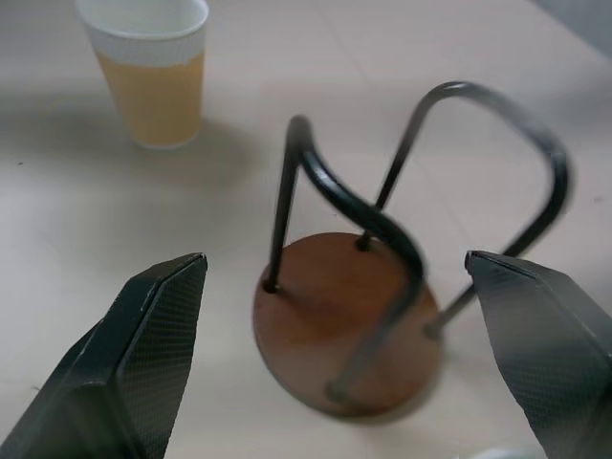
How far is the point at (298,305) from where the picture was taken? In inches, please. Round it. 8
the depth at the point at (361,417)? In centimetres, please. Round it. 19
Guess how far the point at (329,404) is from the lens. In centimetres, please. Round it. 19
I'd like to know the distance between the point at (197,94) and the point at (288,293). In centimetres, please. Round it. 15
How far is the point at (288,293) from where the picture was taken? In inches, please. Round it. 9
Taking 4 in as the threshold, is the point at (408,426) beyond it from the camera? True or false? true
